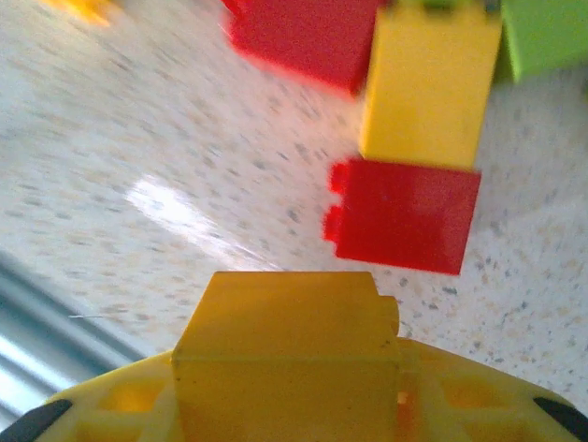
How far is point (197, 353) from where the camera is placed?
0.060 meters

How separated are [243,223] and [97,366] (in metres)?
0.109

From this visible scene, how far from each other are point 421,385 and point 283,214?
9.1 cm

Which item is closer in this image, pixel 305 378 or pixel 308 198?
pixel 305 378

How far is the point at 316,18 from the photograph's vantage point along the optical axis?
101mm

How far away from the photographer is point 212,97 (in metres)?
0.142

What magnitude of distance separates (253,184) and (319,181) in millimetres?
26

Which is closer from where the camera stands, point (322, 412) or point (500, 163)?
point (322, 412)

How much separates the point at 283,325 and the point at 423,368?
0.030 m

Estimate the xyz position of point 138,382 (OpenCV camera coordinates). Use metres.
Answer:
(-0.030, 0.031, 0.070)

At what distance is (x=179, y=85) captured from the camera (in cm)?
14.4

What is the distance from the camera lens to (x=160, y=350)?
17.1 centimetres

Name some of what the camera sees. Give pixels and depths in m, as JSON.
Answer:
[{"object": "red brick", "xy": [405, 213], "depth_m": 0.107}, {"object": "yellow brick", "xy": [288, 336], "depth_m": 0.064}]

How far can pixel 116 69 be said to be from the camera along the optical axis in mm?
147

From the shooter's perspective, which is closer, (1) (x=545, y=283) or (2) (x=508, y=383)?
(2) (x=508, y=383)

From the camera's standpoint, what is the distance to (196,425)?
0.061 metres

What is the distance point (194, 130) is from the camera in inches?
5.76

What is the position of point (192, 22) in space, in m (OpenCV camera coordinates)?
(-0.039, -0.075, 0.138)
